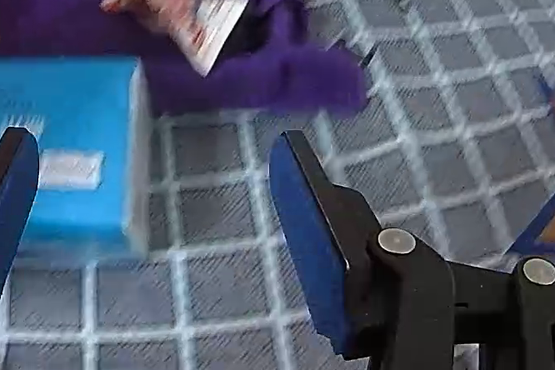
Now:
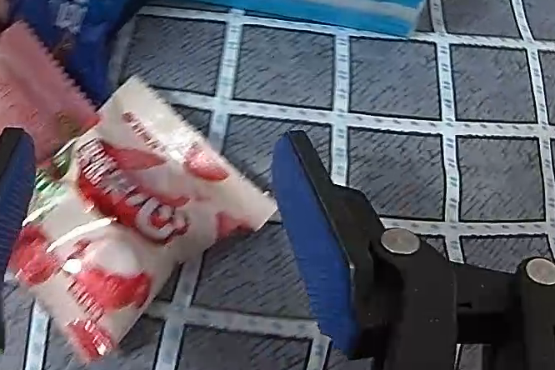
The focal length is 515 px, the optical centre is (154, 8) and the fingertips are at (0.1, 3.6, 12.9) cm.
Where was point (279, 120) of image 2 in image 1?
[42, 343]
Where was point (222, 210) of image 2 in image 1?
out of view
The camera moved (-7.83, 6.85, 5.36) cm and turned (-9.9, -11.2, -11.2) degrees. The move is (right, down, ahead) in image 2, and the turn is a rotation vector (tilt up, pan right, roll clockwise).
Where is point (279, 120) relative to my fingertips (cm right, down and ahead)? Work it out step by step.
Same point in image 1: (42, 343)
Lens distortion: too large to triangulate
Estimated depth ≈ 17.2 cm
Right of the camera ≈ 4.3 cm
Down from the camera ≈ 3.9 cm
Offset = (right, down, depth) − fingertips = (4.3, 3.9, 17.2) − (0.1, 3.6, 12.9) = (4.2, 0.3, 4.3) cm
If I closed now, would that point be between the fingertips? no
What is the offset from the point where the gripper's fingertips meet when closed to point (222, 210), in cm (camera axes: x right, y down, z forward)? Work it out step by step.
Same point in image 1: out of view, so can't triangulate
Estimated depth ≈ 14.3 cm
Right of the camera ≈ 2.0 cm
Down from the camera ≈ 6.0 cm
Offset = (right, down, depth) − fingertips = (2.0, 6.0, 14.3) − (0.1, 3.6, 12.9) = (1.9, 2.4, 1.4) cm
If I closed now, would that point be between the fingertips? no
